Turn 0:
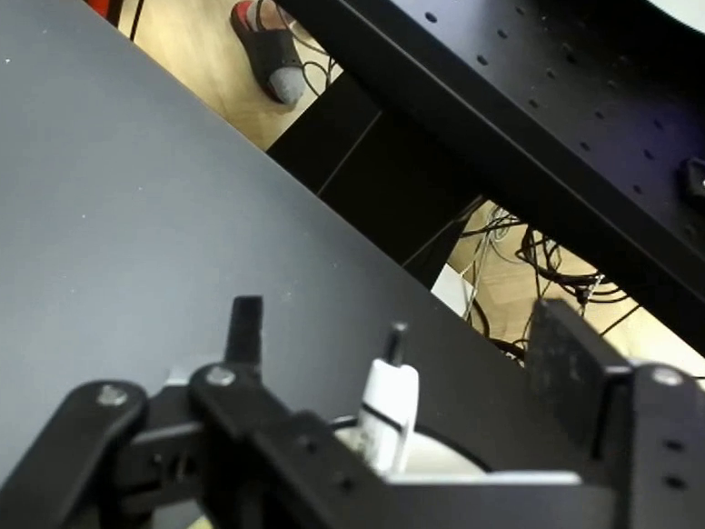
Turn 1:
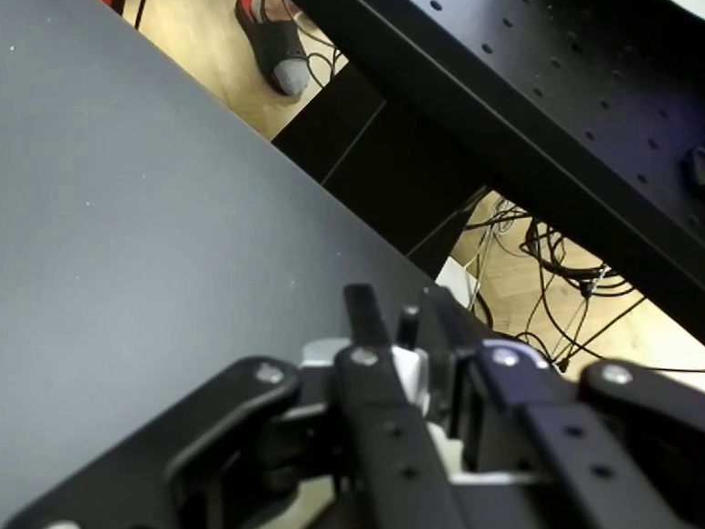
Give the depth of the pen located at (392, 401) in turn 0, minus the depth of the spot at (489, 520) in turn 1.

63 millimeters

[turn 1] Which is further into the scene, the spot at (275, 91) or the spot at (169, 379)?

the spot at (275, 91)

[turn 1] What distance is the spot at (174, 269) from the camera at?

about 256 millimeters

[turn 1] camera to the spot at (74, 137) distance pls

about 263 millimeters

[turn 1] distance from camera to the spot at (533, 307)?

about 1492 millimeters

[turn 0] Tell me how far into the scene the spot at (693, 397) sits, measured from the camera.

about 122 millimeters

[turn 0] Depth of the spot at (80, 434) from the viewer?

about 99 millimeters

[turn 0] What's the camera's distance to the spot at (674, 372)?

about 130 millimeters

